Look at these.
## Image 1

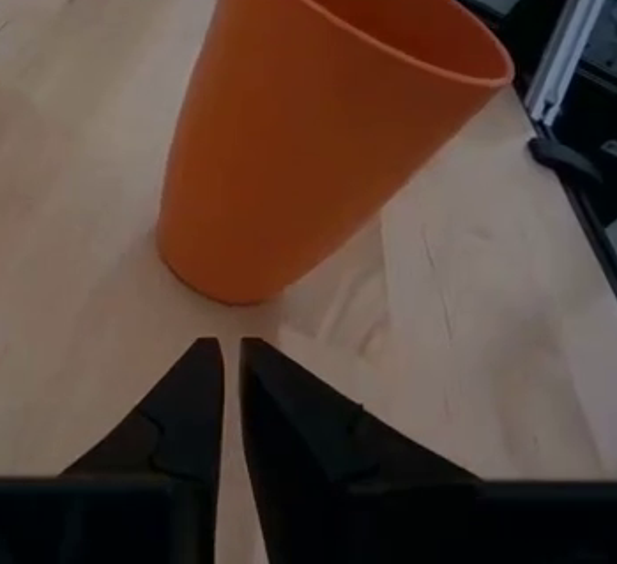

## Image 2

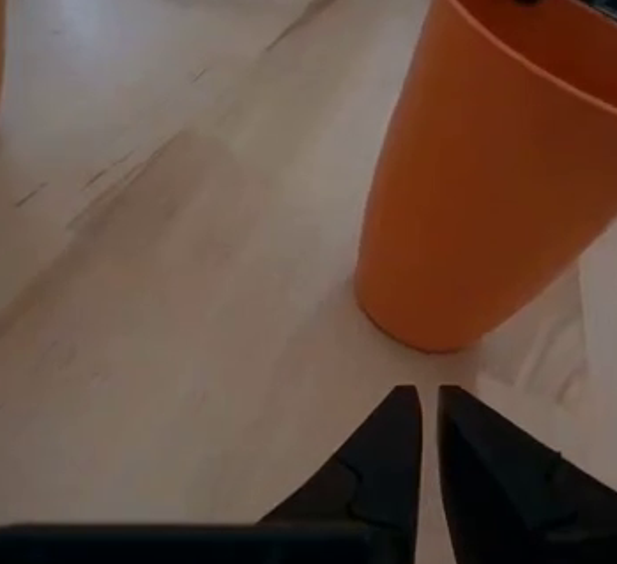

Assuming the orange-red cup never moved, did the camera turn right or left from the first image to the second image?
left
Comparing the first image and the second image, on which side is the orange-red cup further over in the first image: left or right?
left
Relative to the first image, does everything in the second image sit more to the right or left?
right
